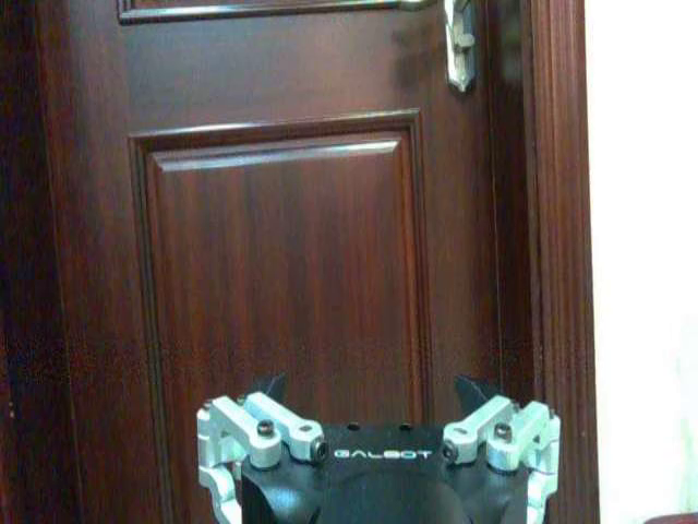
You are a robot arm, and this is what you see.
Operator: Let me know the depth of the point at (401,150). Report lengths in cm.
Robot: That's 54.9 centimetres.
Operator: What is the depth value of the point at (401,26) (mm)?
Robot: About 543 millimetres from the camera.
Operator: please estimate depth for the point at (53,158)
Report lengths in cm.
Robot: Its depth is about 50.1 centimetres.
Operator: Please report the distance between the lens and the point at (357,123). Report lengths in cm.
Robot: It's 54.2 centimetres away.
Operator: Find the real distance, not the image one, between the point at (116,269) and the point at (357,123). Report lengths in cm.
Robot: About 39.0 centimetres apart.
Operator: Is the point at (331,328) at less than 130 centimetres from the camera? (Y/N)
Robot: Y.
